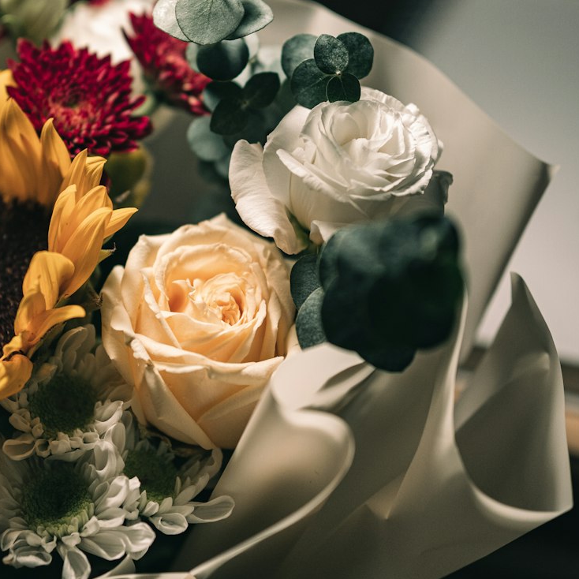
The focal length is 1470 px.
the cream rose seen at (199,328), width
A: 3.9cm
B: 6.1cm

B

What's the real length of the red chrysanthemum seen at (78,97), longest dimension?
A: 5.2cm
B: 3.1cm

A

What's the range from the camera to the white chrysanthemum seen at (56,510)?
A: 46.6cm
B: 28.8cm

A

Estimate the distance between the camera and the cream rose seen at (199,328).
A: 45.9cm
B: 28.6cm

A

